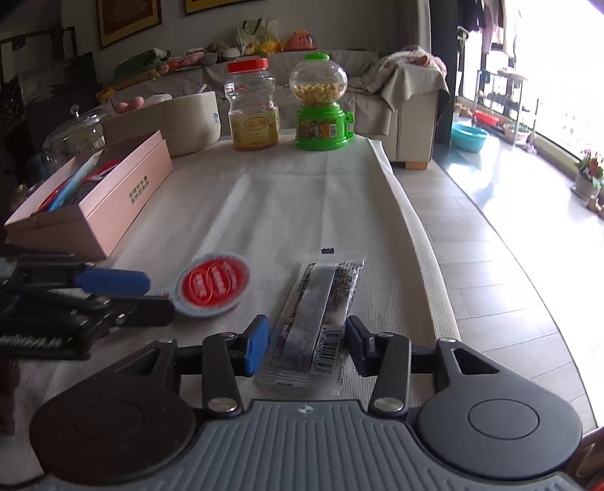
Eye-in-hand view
Locate the cream bowl with one point.
(x=189, y=121)
Report the point-to-point distance between pixel (x=322, y=310) and the red-lidded jar at (x=253, y=106). (in millimetres) A rough figure will do.
351 mm
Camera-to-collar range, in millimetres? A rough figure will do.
can't see any collar
Find the pink open box. Give the pixel, then the depth in millimetres.
(x=113, y=204), 249 mm
Who's farther from the camera here, the barcode or pixel (x=381, y=68)?
pixel (x=381, y=68)
